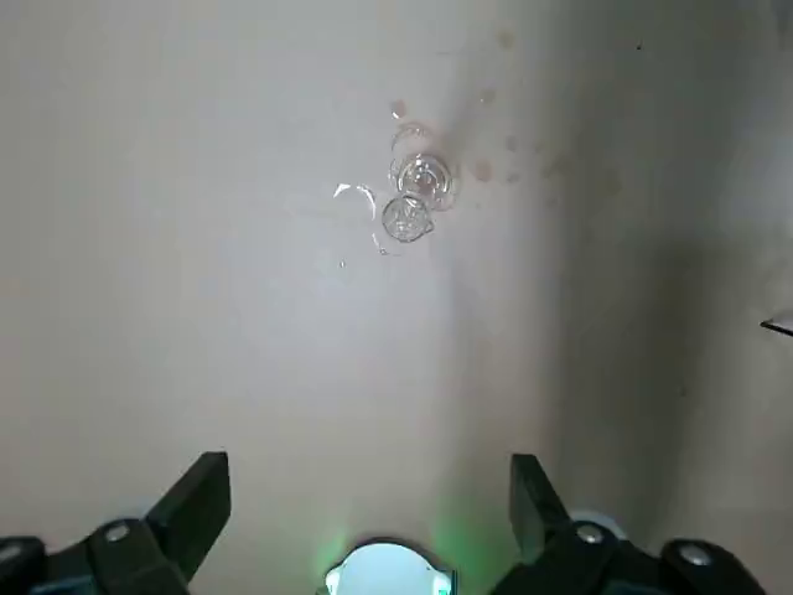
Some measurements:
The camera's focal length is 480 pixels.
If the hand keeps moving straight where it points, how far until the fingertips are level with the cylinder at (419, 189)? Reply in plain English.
About 398 mm.

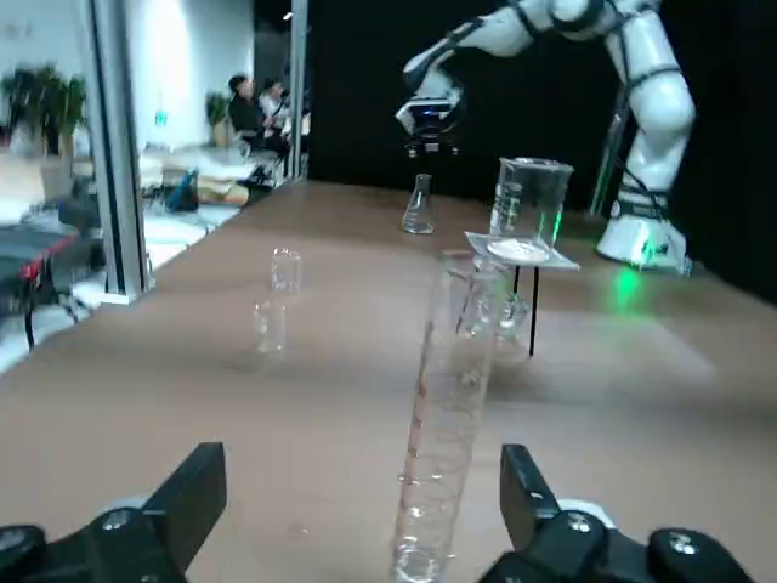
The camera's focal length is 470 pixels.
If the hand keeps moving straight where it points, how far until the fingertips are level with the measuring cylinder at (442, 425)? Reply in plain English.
About 53 mm.

